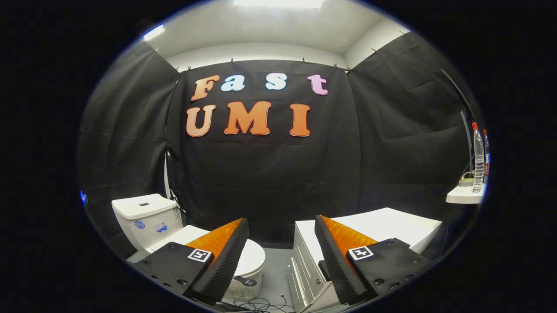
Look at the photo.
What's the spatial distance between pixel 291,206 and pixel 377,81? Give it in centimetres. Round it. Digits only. 145
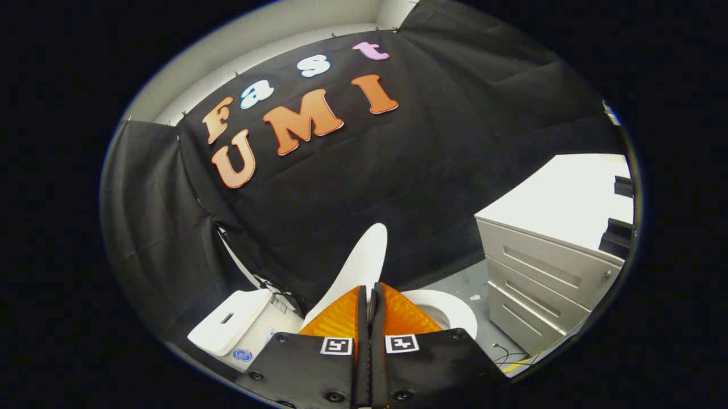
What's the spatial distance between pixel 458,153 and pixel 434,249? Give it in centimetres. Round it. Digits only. 65
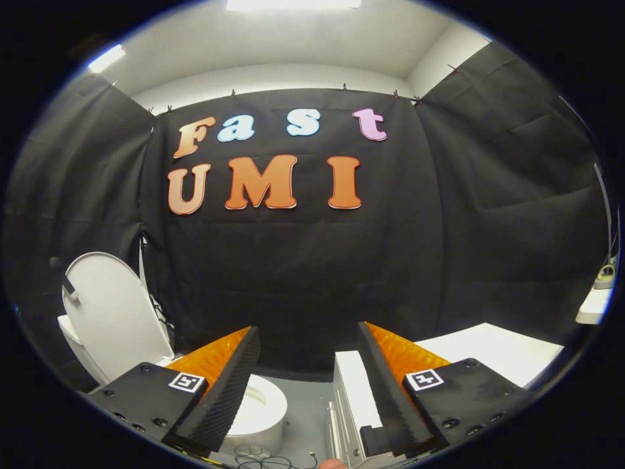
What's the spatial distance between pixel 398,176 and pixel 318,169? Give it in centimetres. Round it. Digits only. 43
